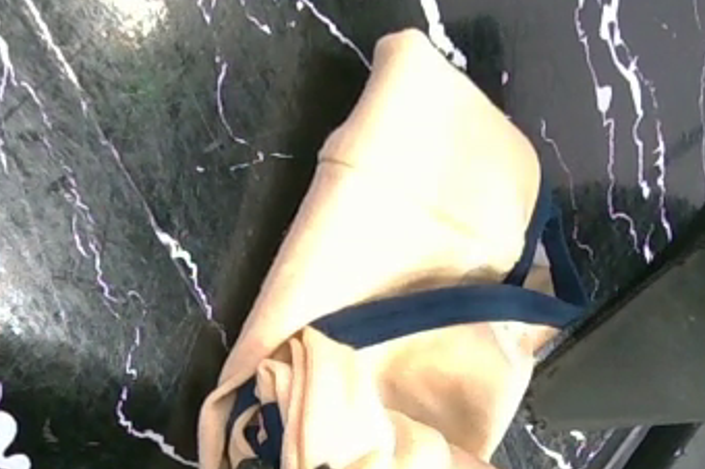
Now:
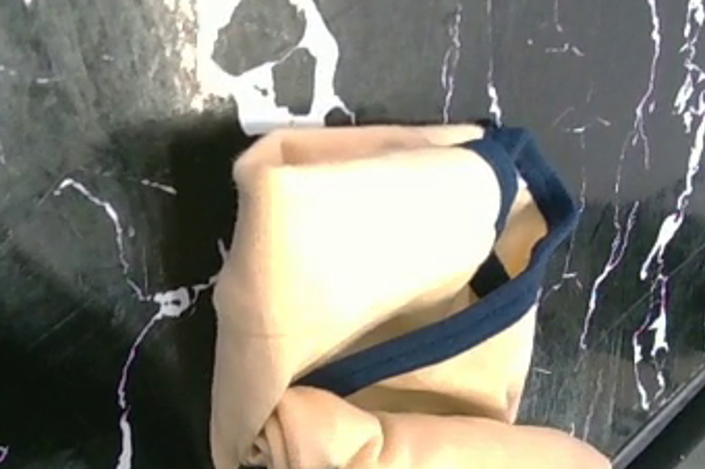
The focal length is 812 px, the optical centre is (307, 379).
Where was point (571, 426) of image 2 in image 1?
out of view
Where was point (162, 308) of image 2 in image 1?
out of view
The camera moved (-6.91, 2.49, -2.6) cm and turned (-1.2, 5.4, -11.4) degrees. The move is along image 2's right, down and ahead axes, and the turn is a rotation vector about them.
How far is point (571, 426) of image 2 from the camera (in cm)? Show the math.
Same point in image 1: out of view, so can't triangulate
Depth: about 24.9 cm
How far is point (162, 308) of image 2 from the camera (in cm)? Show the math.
Same point in image 1: out of view, so can't triangulate
Depth: about 13.0 cm
